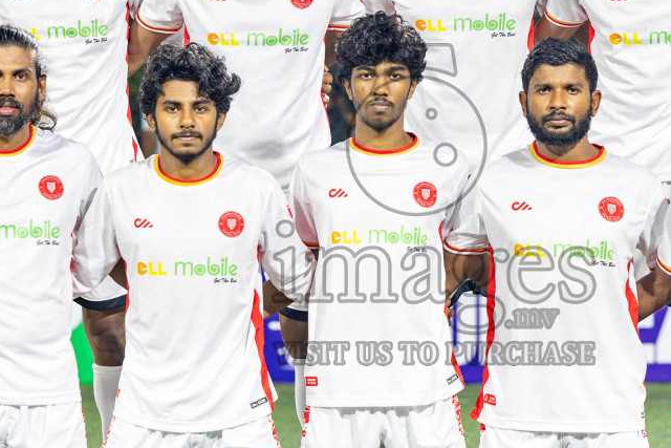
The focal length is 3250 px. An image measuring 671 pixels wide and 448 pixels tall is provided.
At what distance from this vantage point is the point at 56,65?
11227 mm

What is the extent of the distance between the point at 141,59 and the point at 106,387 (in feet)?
4.21

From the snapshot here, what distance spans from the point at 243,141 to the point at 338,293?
1287 millimetres

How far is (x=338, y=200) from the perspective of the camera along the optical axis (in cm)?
987

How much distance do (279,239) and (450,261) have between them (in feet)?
1.75

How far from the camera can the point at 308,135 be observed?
1108 centimetres

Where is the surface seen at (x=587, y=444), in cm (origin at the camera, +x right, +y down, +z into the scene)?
(75, 65, 965)

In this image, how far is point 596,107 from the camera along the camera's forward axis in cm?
988

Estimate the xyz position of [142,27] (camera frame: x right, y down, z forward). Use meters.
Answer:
(-0.68, -0.69, 11.48)

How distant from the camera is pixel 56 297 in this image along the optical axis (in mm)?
9915

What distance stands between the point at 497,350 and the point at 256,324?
0.75 meters

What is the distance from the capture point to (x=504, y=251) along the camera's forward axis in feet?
32.1

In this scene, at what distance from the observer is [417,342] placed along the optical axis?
9.78 meters

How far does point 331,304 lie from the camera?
9827 mm

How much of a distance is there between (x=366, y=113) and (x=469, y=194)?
452mm

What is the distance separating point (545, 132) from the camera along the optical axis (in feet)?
31.7

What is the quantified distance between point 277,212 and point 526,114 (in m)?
0.82

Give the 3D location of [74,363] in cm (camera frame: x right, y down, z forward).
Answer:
(-79, 42, 991)
